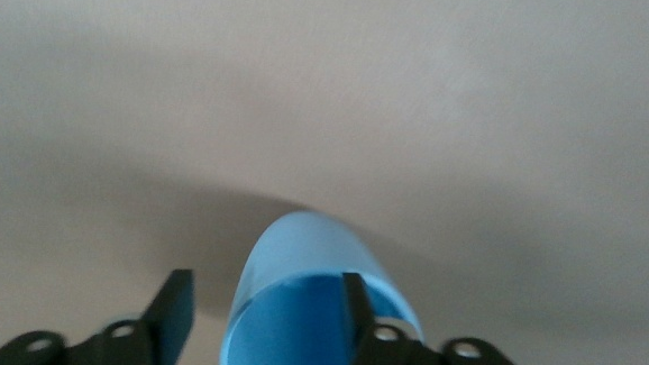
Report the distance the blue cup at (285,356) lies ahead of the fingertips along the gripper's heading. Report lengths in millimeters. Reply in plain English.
Ignoring sideways offset, the blue cup at (285,356) is ahead of the fingertips along the gripper's pointing direction by 48 mm.
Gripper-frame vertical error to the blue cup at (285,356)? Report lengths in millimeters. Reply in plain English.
The up/down move of the end effector in its own frame that lines it up with the blue cup at (285,356) is 48 mm down.
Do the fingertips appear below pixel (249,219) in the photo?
Yes.
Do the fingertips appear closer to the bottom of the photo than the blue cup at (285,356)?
No.
